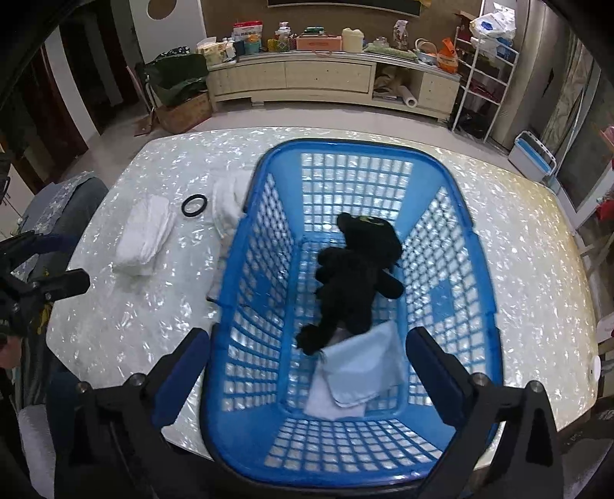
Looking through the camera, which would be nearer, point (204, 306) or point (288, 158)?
point (288, 158)

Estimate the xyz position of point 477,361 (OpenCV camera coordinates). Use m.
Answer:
(0.118, 0.070, 0.122)

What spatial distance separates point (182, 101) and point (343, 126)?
1.096 meters

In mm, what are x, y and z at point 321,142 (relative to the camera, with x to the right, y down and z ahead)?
(12, -112, 203)

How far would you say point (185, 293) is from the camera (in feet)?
0.903

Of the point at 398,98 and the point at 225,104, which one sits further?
the point at 225,104

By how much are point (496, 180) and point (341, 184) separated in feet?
1.392

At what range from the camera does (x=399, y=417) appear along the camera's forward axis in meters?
0.192

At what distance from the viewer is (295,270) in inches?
11.18

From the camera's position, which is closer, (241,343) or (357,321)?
(241,343)

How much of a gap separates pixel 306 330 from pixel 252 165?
0.311m

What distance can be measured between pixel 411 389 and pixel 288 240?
217 mm

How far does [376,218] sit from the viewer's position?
23.8 cm

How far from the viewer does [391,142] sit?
0.422 metres

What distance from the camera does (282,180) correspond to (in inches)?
8.69

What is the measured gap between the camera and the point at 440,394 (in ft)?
0.225

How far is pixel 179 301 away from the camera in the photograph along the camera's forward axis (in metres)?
0.270

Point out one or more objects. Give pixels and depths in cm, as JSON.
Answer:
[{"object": "long cabinet", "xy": [326, 77], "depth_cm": 116.0}, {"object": "blue plastic basket", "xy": [476, 269], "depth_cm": 14.3}, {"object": "black plush toy", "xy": [357, 280], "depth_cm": 21.9}, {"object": "pearly table", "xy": [154, 307], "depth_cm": 26.5}, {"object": "light blue folded cloth", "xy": [365, 365], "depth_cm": 20.7}]
